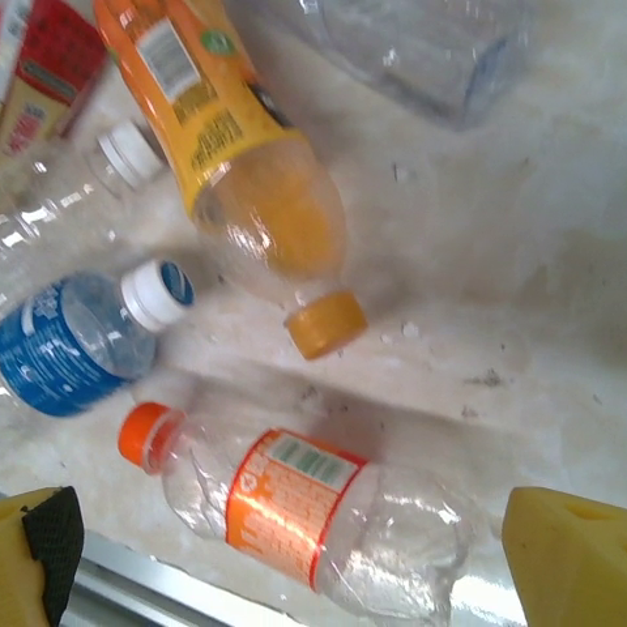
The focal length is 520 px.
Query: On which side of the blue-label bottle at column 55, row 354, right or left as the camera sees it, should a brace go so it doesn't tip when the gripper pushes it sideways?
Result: left
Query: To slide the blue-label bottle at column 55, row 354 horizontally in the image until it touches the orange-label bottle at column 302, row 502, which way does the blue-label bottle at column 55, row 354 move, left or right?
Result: right
